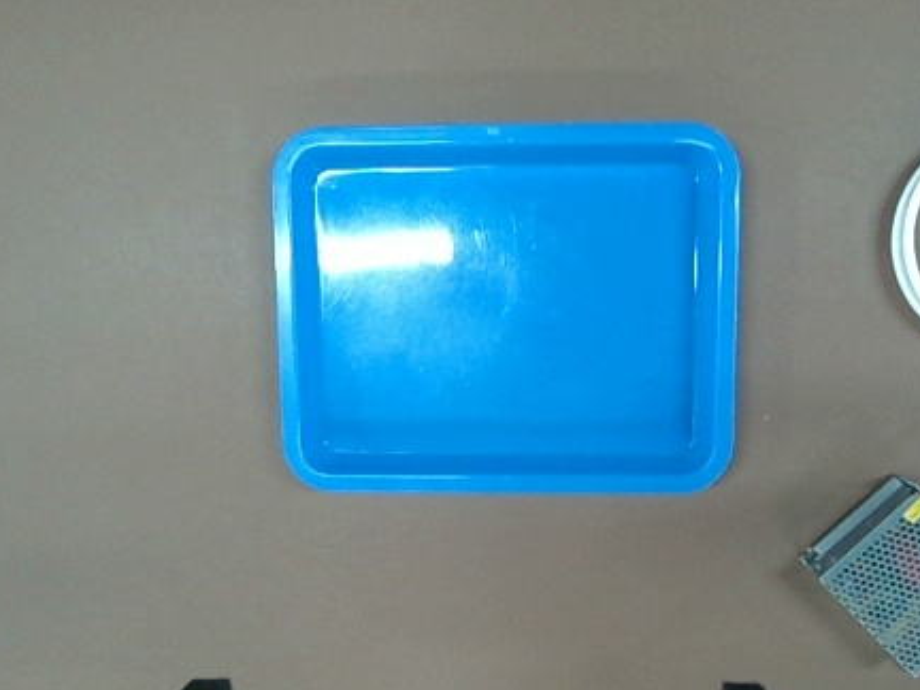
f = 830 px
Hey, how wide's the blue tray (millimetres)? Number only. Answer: 330
